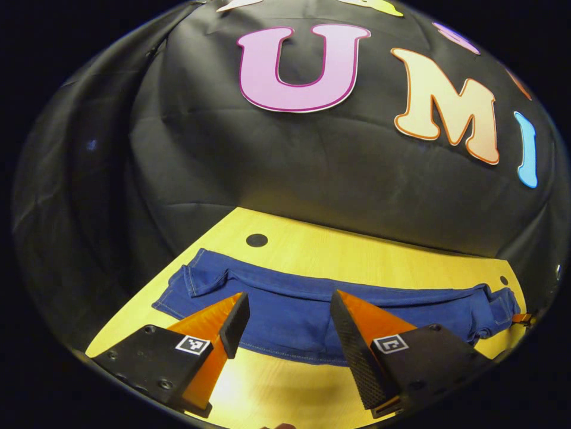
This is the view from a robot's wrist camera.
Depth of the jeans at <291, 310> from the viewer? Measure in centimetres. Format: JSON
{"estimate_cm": 30.3}
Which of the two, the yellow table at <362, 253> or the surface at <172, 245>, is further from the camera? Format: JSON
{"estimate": "surface at <172, 245>"}
